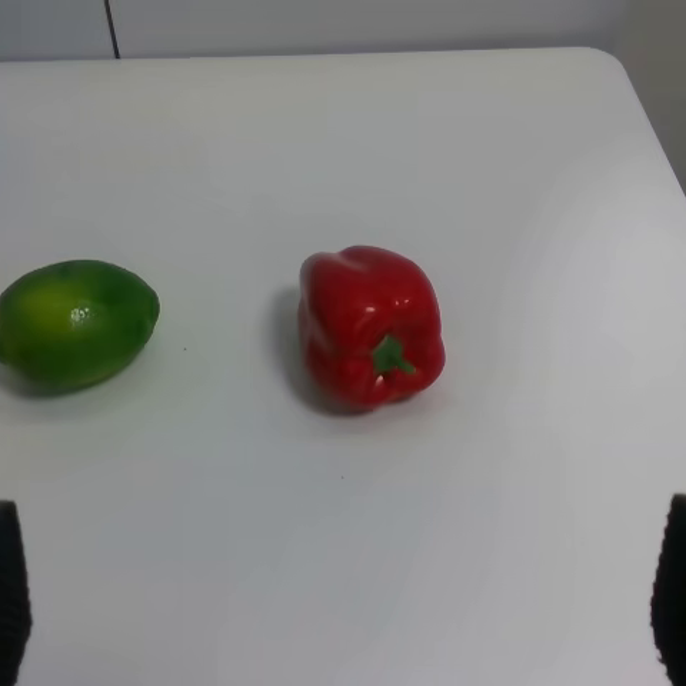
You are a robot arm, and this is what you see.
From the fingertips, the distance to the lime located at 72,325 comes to 32.6 centimetres.
